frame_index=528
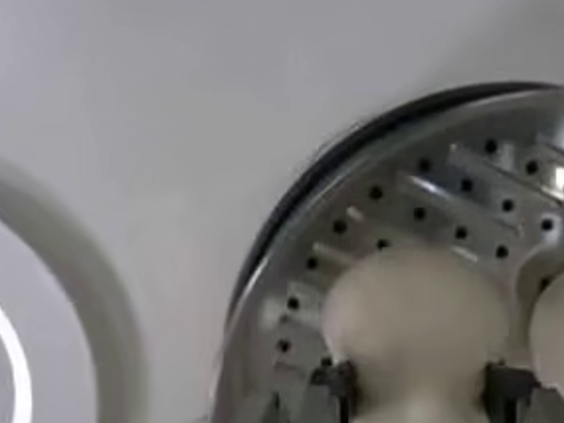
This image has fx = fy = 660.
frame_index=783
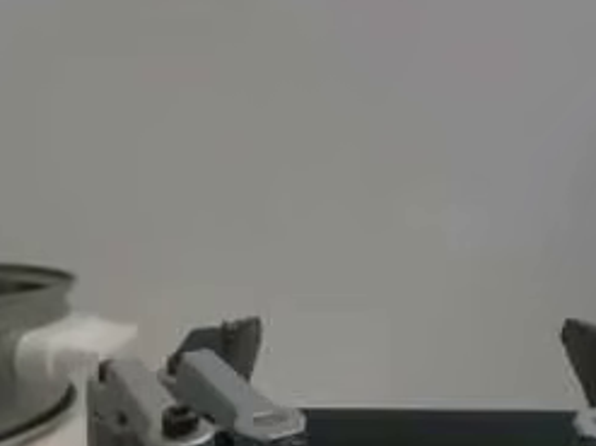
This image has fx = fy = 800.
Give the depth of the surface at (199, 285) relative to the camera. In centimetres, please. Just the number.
77.5
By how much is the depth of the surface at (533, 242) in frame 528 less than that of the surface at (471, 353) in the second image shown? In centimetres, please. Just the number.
43.9
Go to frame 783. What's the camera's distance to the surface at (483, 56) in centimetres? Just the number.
74.6
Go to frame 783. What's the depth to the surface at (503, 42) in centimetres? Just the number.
74.5
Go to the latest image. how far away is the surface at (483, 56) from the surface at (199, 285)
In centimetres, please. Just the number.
34.8
